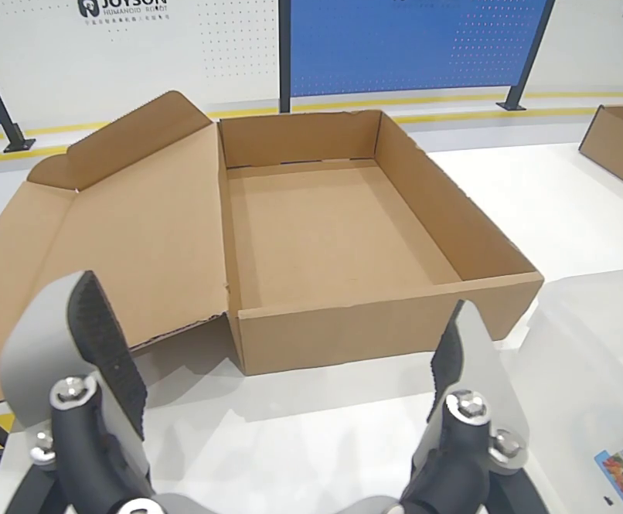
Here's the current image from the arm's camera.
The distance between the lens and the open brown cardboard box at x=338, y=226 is 41.2 cm.
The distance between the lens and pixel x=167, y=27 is 148.9 cm.
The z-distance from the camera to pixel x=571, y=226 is 44.1 cm.
